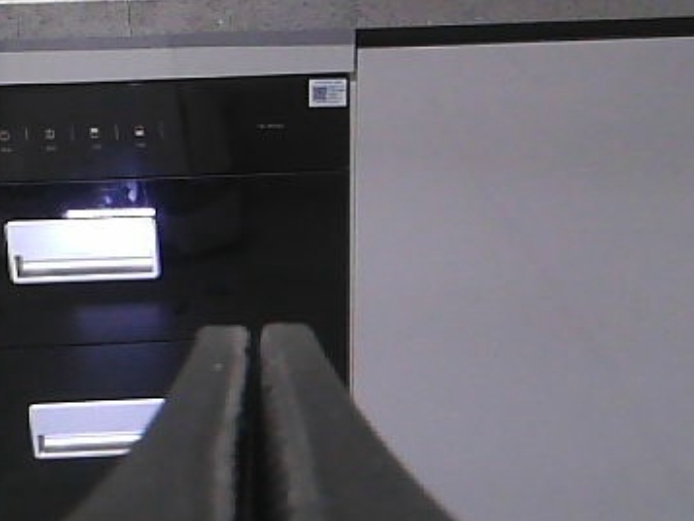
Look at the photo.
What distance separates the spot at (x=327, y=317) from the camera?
Roughly 113.5 centimeters.
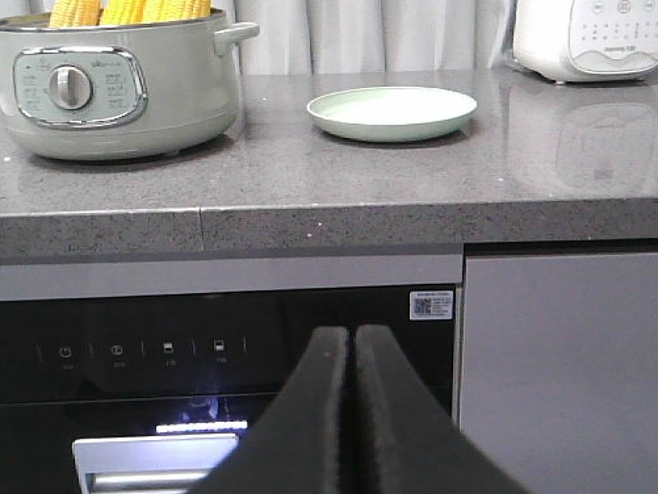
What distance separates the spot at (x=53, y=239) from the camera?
Roughly 56.6 centimeters.
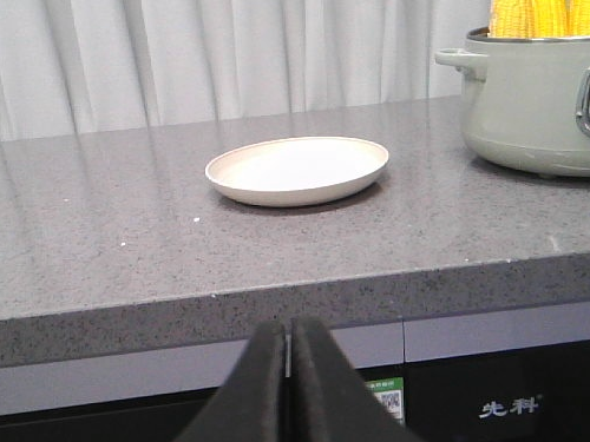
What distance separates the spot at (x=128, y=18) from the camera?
Roughly 97.3 centimeters.
